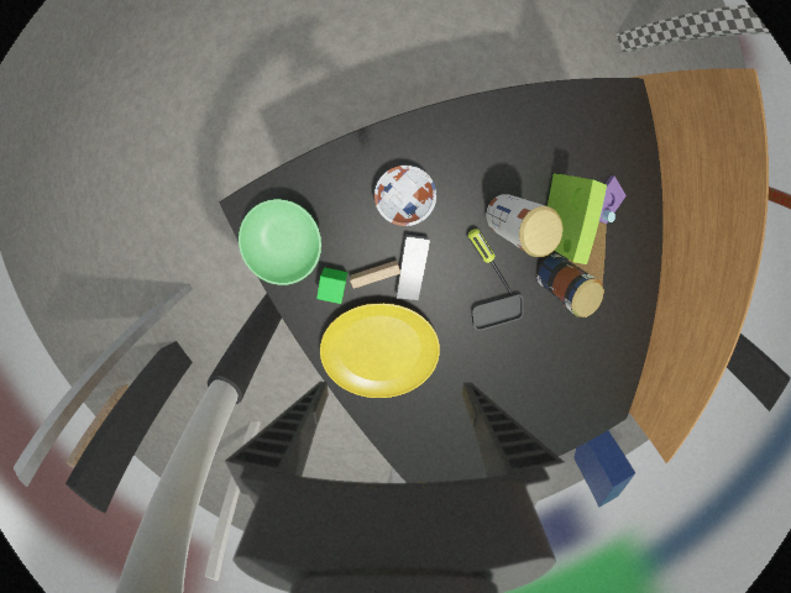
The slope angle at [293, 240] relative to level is 0 deg.
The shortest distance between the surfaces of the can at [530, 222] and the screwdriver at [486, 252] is 2 cm.
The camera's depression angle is 63 deg.
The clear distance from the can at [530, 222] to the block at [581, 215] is 5 cm.
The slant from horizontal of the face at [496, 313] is 0 deg.
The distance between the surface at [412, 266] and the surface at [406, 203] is 10 cm.
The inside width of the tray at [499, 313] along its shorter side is 5 cm.
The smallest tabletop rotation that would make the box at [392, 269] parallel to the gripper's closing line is 18 deg.
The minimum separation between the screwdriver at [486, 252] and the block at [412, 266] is 6 cm.
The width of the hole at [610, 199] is 3 cm.
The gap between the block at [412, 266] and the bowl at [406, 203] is 2 cm.
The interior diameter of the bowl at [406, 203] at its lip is 8 cm.
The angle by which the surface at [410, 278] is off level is 0 deg.
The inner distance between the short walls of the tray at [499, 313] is 9 cm.
